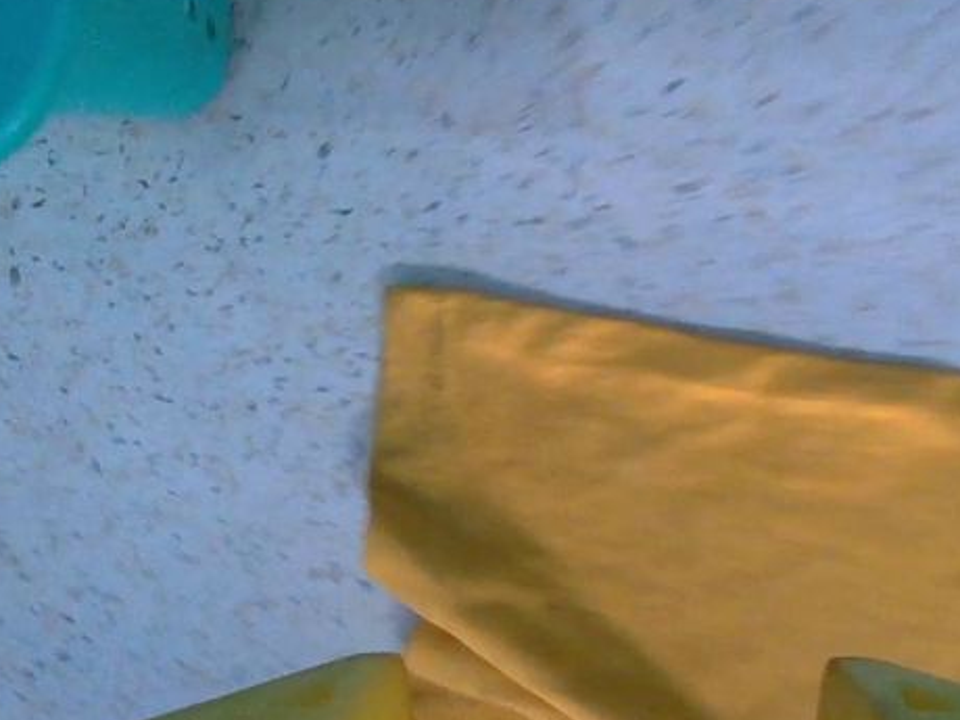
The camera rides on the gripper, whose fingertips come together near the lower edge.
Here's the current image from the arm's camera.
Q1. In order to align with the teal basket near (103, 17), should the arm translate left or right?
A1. From what I can see, left.

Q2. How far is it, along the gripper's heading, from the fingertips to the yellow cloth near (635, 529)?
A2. The yellow cloth is 107 mm ahead.

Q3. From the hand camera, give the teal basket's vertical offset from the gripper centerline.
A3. Offset is 69 mm up.

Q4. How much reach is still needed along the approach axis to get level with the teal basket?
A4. The teal basket: 87 mm.

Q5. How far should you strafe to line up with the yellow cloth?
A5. That's 6 mm to the right.

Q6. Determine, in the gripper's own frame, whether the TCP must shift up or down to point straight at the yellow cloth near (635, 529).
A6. Move the gripper down.

